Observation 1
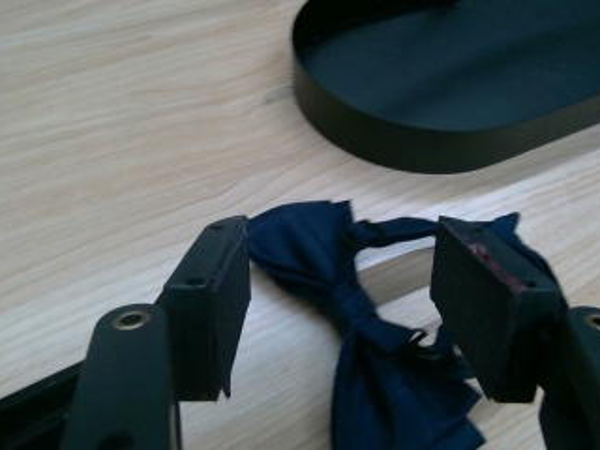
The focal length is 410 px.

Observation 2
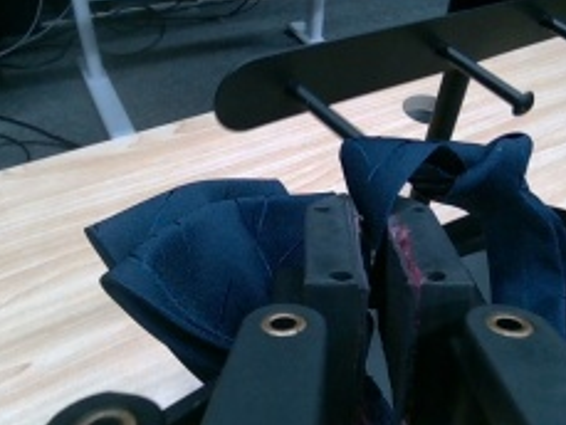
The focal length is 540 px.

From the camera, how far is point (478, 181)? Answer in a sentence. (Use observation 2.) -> The camera is 11.3 cm from point (478, 181).
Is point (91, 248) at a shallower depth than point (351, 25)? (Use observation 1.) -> yes
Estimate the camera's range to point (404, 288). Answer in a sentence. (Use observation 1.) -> The depth is 17.4 cm.
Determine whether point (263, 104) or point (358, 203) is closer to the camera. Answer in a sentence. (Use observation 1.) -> Point (358, 203) is closer to the camera.
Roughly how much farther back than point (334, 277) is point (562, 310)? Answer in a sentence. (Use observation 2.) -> Point (562, 310) is 2.7 cm farther back.
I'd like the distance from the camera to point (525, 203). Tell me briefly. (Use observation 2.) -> Roughly 11.1 cm.
